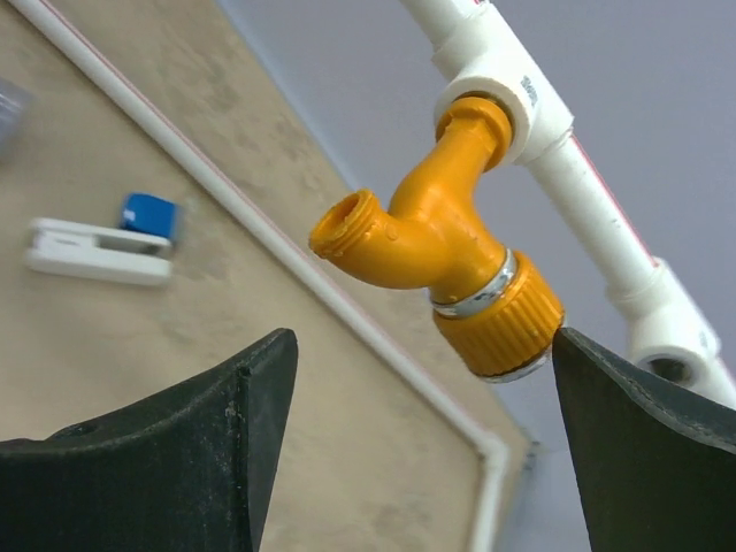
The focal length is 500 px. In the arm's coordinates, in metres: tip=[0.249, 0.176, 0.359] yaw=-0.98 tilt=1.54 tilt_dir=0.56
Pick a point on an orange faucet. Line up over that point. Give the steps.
Orange faucet: pixel (415, 246)
Going straight down, the gripper lands at: (73, 514)
Gap right in the picture ≈ -0.023 m, ignoring height (the point only appears right of the landing spot because of the viewpoint)
Gap up in the picture ≈ 0.009 m
Picture right, in the arm's axes = (cos(yaw), sin(yaw)) = (cos(-0.98), sin(-0.98)) = (0.557, -0.830)
Picture up, in the arm's axes = (-sin(yaw), cos(yaw)) = (0.830, 0.557)
Move = gap right × picture right + gap up × picture up = -0.023 × (0.557, -0.830) + 0.009 × (0.830, 0.557) = (-0.005, 0.024) m
Goal = tip + move = (0.249, 0.176) + (-0.005, 0.024) = (0.244, 0.200) m
Distance to move = √((-0.005)² + 0.024²) = 0.025 m
Lined up before the move (within 0.02 m)? 0.025 ≥ 0.02, so no
